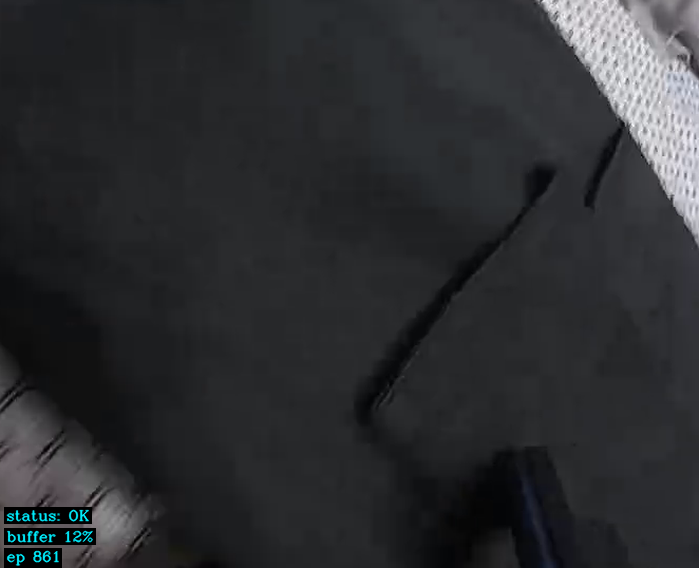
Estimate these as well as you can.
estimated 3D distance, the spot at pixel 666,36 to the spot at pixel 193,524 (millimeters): 475
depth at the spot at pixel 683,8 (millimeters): 414
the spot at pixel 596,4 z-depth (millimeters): 353
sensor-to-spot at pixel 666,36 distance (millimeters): 431
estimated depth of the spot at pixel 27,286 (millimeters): 114
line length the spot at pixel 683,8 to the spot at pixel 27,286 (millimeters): 477
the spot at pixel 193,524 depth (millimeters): 116
